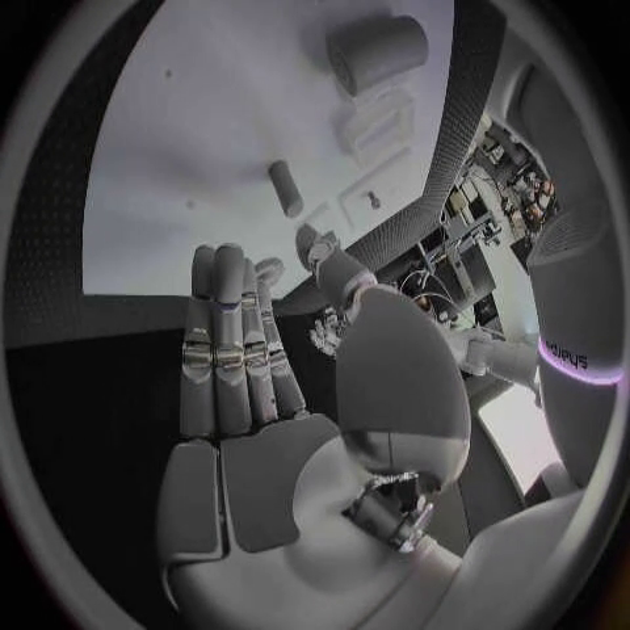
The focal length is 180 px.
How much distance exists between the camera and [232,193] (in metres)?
0.13

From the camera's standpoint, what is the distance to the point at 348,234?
1.010ft

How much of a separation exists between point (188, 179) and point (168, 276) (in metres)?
0.12

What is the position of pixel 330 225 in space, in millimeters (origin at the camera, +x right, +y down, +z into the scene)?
(30, -108, 254)

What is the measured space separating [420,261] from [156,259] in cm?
149.0

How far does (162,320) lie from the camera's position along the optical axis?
23.4 cm

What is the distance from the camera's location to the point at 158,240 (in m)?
0.12

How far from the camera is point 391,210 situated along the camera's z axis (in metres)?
0.30

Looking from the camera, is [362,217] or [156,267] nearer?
[156,267]

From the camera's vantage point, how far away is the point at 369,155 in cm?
15.9

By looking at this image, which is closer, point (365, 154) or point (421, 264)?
point (365, 154)

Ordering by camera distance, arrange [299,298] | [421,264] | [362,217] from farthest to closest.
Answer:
[421,264]
[299,298]
[362,217]

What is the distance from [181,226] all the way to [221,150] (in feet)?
0.22

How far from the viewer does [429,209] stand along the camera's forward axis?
37.7cm

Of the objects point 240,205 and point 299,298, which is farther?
point 299,298

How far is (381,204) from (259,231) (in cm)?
20.4

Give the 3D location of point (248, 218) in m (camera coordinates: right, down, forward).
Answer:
(-0.063, -0.078, 0.164)

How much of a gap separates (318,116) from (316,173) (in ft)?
0.18

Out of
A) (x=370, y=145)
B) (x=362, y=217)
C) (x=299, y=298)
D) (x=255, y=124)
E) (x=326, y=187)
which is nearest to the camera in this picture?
(x=255, y=124)

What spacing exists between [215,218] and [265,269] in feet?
0.39

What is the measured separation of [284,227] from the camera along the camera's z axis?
21.0 cm

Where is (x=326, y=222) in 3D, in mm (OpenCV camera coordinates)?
(23, -106, 243)

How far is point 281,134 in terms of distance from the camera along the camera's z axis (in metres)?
0.10
